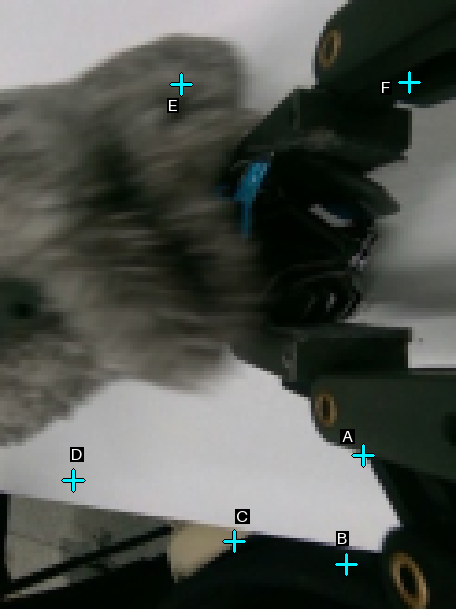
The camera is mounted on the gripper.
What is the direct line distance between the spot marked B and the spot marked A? 11.5cm
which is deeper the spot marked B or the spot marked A the spot marked B
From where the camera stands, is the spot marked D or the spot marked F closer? the spot marked F
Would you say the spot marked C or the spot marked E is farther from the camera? the spot marked C
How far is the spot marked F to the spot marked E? 4.3cm
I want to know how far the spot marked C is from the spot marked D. 11.8cm
